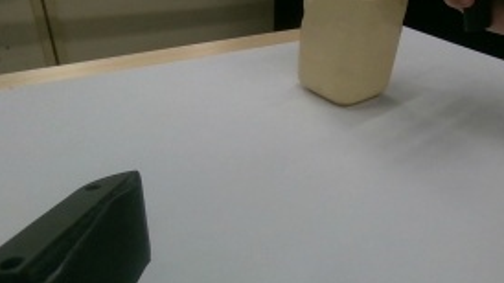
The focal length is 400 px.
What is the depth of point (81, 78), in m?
0.407
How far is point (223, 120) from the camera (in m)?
0.366
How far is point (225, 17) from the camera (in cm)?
178.4
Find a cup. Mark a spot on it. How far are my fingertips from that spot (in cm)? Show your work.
Where the fingertips would meet: at (332, 184), depth ≈ 11.4 cm
Cup: at (354, 6), depth ≈ 35.6 cm
Forward = object depth - fingertip depth = 35.6 - 11.4 = 24.2 cm
Right of the fingertips ≈ 4.0 cm
Down from the fingertips ≈ -14.3 cm
Total distance = sqrt(forward^2 + right^2 + down^2) = sqrt(24.2^2 + 4.0^2 + (-14.3)^2) = 28.4 cm
